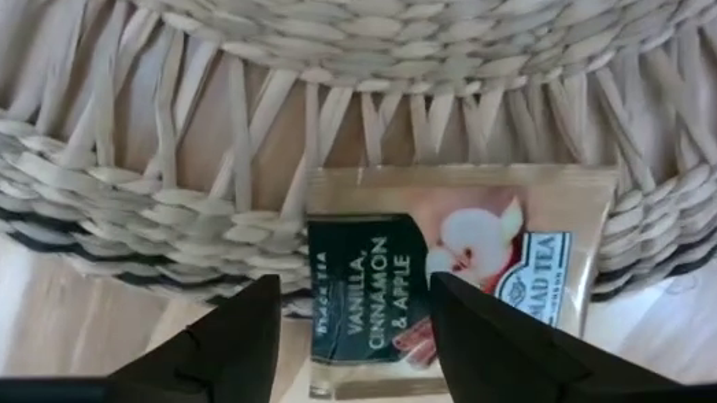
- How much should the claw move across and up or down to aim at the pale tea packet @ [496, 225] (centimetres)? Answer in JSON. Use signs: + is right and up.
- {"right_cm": 3.4, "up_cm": 1.7}
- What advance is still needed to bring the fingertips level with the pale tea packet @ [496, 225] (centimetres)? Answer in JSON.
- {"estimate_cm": 0.5}
